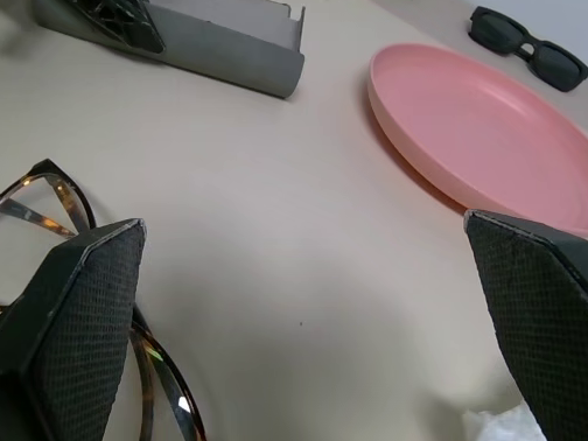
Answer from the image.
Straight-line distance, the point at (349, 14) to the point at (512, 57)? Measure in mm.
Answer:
222 mm
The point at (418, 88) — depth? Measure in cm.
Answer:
35.5 cm
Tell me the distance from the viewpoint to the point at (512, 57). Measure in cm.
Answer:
53.3 cm
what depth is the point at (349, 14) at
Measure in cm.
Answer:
42.8 cm
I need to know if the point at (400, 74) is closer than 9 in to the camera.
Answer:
no
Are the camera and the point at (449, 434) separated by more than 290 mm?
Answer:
no
